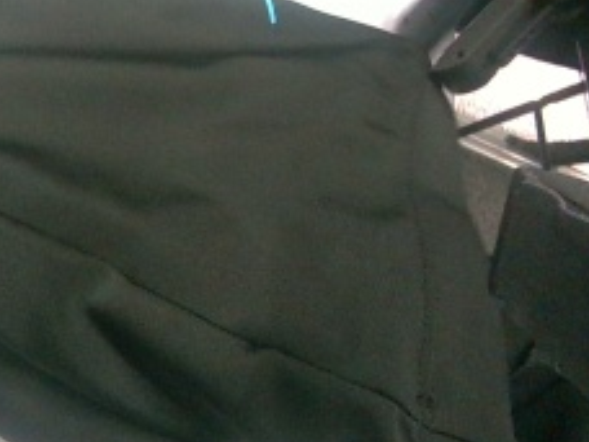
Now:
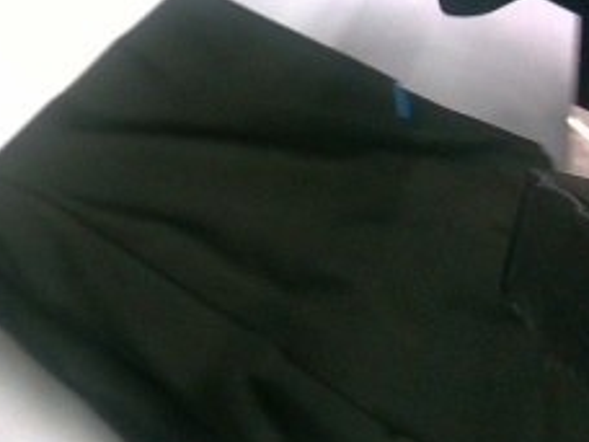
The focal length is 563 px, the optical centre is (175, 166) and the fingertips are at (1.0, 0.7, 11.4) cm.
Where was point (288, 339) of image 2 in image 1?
[130, 260]
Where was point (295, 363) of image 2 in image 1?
[139, 284]
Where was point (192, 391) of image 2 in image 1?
[14, 327]
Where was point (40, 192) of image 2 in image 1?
out of view
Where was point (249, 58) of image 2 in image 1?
out of view
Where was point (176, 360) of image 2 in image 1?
out of view
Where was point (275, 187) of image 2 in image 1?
[128, 104]
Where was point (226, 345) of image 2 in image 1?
[55, 272]
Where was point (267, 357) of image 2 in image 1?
[105, 282]
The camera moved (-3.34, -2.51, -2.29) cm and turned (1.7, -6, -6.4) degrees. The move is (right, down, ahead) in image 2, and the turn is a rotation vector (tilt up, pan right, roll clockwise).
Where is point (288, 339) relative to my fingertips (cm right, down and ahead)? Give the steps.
Match in image 1: (130, 260)
Lens distortion: small
Corrected for the turn = (130, 260) rotated by (-1.7, 6, 6.4) degrees = (178, 275)
Disparity in x = 178 - 288 = -110 px
Pixels from centre = 178 - 175 = 3 px
Depth = (focal length × move right - pixels from centre × move ahead) / disparity = (563 × (-3.34) - 3 × (-2.29)) / (-110) = (-1880.42 - (-6.87)) / (-110) = -1873.55 / (-110) = 17.0 cm
Right of the camera = (x - centre x) × depth / focal length = (288 - 175) × 17.0 / 563 = 3.4 cm
Down from the camera = (y - centre y) × depth / focal length = (339 - 166) × 17.0 / 563 = 5.2 cm
From the fingertips = (right, down, depth) - fingertips = (3.4, 5.2, 17.0) - (1.0, 0.7, 11.4) = (2.4, 4.5, 5.6) cm
Between the fingers? no
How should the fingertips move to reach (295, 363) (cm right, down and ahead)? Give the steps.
Match in image 1: (139, 284)
Lens distortion: small
Corrected for the turn = (139, 284) rotated by (-1.7, 6, 6.4) degrees = (184, 300)
Disparity in x = 184 - 295 = -111 px
Pixels from centre = 184 - 175 = 9 px
Depth = (focal length × move right - pixels from centre × move ahead) / disparity = (563 × (-3.34) - 9 × (-2.29)) / (-111) = (-1880.42 - (-20.61)) / (-111) = -1859.81 / (-111) = 16.8 cm
Right of the camera = (x - centre x) × depth / focal length = (295 - 175) × 16.8 / 563 = 3.6 cm
Down from the camera = (y - centre y) × depth / focal length = (363 - 166) × 16.8 / 563 = 5.9 cm
From the fingertips = (right, down, depth) - fingertips = (3.6, 5.9, 16.8) - (1.0, 0.7, 11.4) = (2.6, 5.2, 5.4) cm
Between the fingers? no
